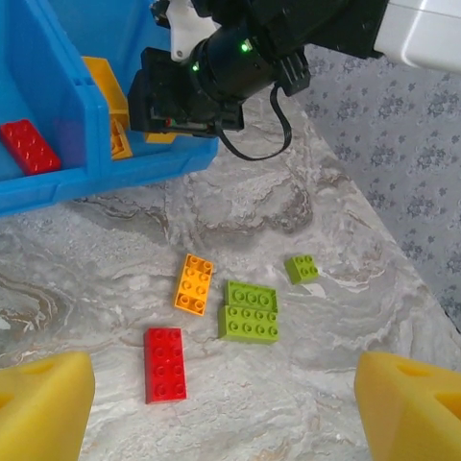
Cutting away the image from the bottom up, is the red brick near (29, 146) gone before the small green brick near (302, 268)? no
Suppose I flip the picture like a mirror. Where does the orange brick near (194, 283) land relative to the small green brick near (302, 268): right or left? right
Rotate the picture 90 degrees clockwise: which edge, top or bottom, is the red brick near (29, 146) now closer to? top
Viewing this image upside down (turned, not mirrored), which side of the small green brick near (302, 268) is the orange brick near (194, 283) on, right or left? right
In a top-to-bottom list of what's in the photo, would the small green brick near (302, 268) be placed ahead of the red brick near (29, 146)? no
